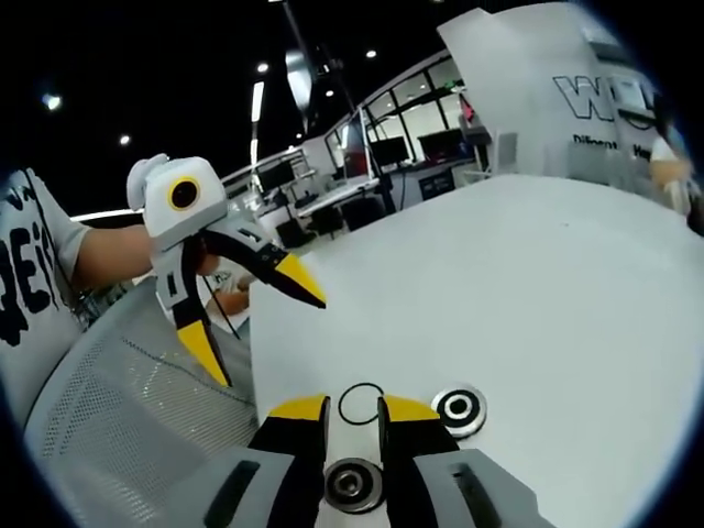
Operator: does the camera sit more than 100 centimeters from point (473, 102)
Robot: Yes.
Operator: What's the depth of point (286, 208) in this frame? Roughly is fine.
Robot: Around 346 centimeters.
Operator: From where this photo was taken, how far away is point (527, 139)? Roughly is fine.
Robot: Around 144 centimeters.
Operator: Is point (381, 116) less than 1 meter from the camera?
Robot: No.
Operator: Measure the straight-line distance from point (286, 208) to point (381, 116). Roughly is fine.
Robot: Around 236 centimeters.
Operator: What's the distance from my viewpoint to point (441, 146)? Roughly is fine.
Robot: Around 249 centimeters.
